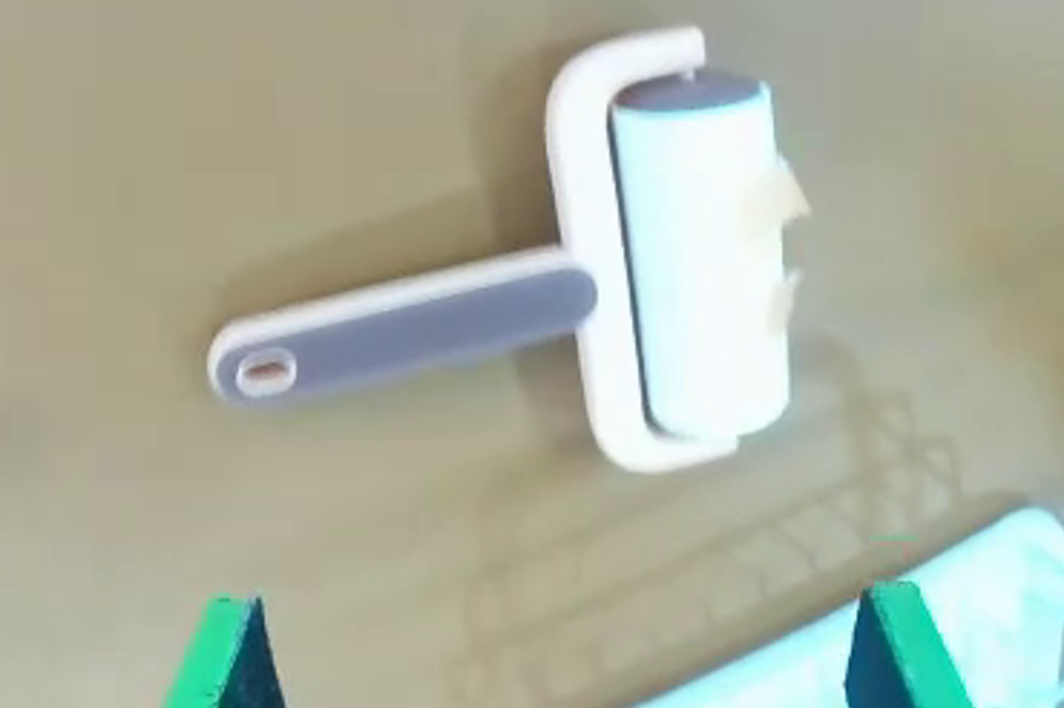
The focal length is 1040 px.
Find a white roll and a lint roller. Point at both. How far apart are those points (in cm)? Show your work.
White roll: pixel (703, 174), depth ≈ 27.1 cm
Lint roller: pixel (671, 283), depth ≈ 29.0 cm
Difference across the image ≈ 2.9 cm
Depth difference = 29.0 − 27.1 = 1.9 cm
Distance = √(difference across the image² + depth difference²) = √(2.9² + 1.9²) = 3.5 cm
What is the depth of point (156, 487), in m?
0.306
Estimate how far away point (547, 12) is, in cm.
29.6
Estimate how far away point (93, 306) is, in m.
0.280
